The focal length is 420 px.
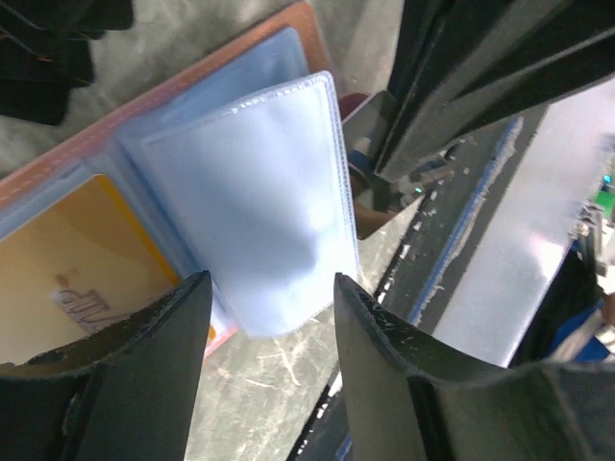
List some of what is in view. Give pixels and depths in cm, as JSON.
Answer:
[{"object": "orange-gold credit card", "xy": [16, 288], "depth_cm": 11.2}, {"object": "thin silver-grey card", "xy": [369, 144], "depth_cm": 14.3}]

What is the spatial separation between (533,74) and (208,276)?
0.12 metres

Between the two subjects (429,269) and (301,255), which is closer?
(301,255)

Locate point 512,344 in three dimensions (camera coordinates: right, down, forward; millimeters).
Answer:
(325, 181, 670)

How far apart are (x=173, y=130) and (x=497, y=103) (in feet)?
0.34

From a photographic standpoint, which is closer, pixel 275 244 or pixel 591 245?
pixel 275 244

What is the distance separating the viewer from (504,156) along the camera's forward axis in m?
0.33

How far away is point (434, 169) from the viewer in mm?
174

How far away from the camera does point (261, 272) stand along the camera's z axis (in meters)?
0.15

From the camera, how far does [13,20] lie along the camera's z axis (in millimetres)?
86

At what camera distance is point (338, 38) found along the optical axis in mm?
165

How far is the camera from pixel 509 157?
1.095 ft

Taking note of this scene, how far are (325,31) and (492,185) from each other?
22.3 centimetres

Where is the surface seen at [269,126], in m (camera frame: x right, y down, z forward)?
(-0.011, -0.030, 0.119)

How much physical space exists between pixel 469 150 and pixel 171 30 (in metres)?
0.23

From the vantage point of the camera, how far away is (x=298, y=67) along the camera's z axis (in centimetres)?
14.9

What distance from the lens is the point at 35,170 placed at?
105mm

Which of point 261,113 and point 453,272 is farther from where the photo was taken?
point 453,272
